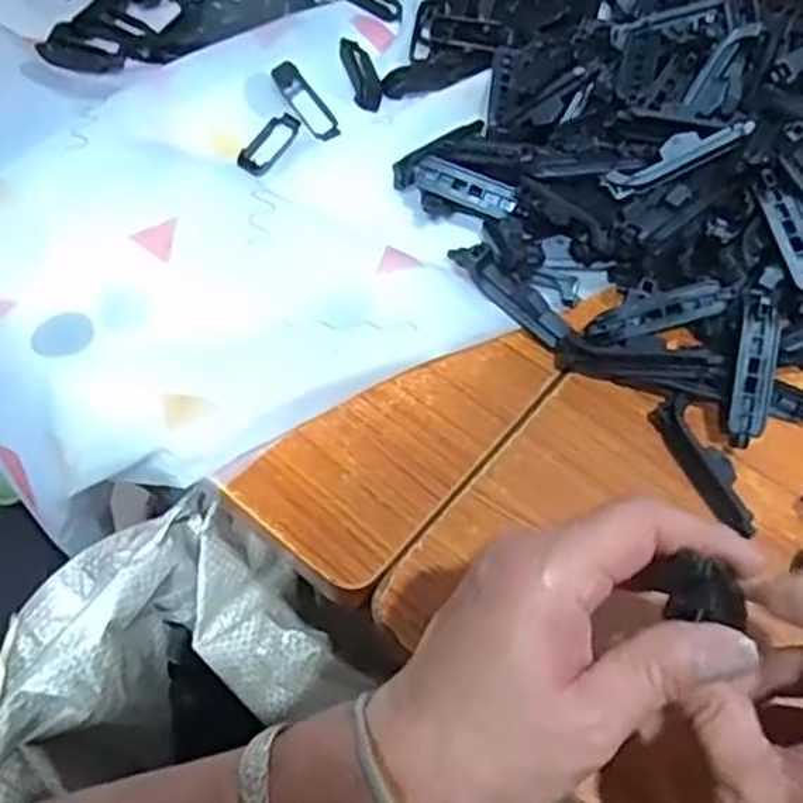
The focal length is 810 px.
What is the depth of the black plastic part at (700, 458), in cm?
39.8
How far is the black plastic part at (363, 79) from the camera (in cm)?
52.4
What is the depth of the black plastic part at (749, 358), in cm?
40.3
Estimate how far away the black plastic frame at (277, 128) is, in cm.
49.5
